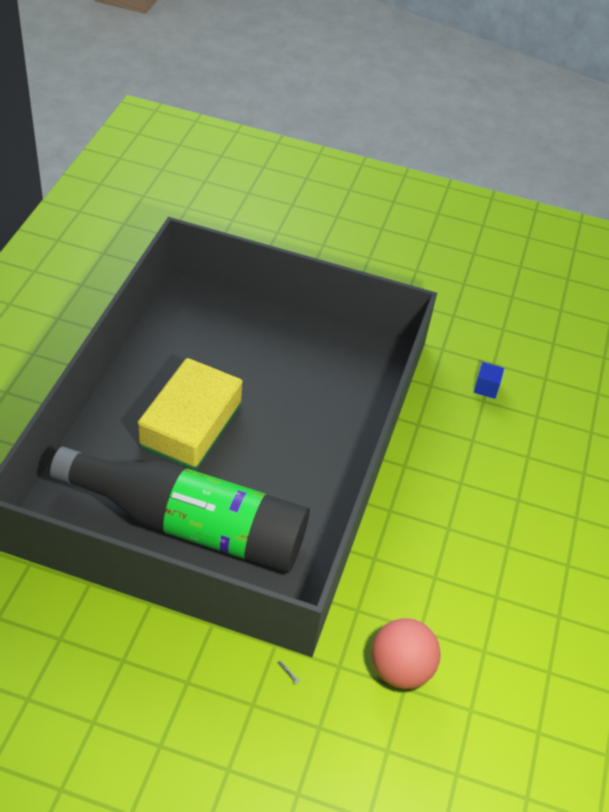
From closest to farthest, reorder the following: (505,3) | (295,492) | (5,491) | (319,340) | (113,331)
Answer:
(5,491) → (295,492) → (113,331) → (319,340) → (505,3)

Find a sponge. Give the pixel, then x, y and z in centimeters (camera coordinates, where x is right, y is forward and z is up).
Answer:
(189,414), at (-10.8, 99.0, -0.8)

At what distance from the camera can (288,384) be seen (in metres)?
1.077

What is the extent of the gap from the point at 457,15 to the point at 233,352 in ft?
8.346

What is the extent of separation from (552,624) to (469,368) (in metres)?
0.308

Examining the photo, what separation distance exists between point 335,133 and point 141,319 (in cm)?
191.1

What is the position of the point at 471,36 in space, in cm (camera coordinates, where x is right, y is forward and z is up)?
(52.6, 330.4, 116.7)

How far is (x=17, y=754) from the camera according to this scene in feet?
2.646

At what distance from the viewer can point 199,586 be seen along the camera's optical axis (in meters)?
0.855

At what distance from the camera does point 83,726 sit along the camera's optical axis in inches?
32.49

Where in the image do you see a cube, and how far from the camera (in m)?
[488,380], 1.077 m

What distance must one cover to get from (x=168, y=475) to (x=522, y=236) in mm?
589

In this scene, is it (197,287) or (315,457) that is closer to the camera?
(315,457)

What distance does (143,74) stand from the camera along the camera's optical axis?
300.6 centimetres

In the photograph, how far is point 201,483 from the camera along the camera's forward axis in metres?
0.913

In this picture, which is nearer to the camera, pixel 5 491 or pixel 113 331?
pixel 5 491

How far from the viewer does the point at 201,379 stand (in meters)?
1.021

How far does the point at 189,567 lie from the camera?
33.14 inches

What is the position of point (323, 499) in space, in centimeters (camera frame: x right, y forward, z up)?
(1.8, 98.6, -8.8)
